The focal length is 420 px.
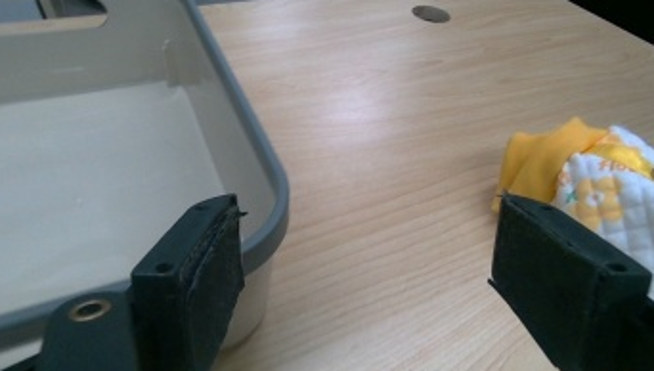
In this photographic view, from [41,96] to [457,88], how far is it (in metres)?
0.365

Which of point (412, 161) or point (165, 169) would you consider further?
point (412, 161)

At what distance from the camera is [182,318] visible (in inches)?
2.63

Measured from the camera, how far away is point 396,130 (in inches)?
13.79

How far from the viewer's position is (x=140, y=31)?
1.061ft

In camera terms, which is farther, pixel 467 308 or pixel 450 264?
pixel 450 264

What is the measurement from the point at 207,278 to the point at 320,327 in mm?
158

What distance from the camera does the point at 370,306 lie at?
23.3 cm

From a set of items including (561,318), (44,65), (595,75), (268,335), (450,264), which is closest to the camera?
(561,318)

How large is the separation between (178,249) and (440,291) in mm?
203

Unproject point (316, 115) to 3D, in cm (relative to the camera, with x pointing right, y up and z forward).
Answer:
(-0.9, 5.9, 35.4)

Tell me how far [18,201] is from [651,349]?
31.4 cm

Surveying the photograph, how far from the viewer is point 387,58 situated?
43.8 cm

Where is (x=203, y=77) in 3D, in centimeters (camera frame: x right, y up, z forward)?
(-7.9, 6.9, 26.8)

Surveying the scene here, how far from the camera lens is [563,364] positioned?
7.5 centimetres

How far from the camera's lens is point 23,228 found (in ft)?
0.805

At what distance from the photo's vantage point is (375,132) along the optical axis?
0.346 meters

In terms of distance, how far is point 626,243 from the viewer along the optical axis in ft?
0.720

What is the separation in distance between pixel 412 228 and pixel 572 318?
206mm

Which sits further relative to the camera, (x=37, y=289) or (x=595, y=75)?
(x=595, y=75)

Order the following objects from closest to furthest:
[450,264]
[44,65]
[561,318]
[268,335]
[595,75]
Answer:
[561,318]
[268,335]
[450,264]
[44,65]
[595,75]

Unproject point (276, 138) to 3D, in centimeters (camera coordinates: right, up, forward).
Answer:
(-4.0, 3.7, 32.7)

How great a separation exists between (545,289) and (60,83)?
0.368 m
